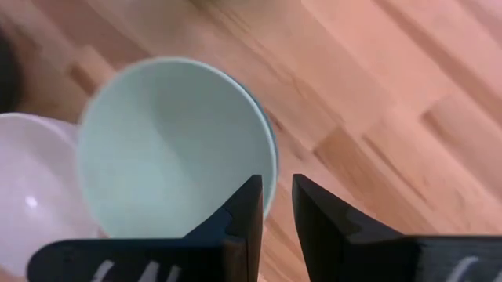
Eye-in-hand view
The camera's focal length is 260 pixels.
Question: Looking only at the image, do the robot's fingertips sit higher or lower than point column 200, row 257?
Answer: higher

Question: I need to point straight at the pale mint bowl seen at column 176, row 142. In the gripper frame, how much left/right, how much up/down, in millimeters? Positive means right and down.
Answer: [-84, 28]

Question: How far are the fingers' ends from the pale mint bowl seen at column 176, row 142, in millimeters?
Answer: 155

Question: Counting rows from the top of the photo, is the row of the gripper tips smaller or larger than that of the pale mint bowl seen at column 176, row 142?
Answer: larger

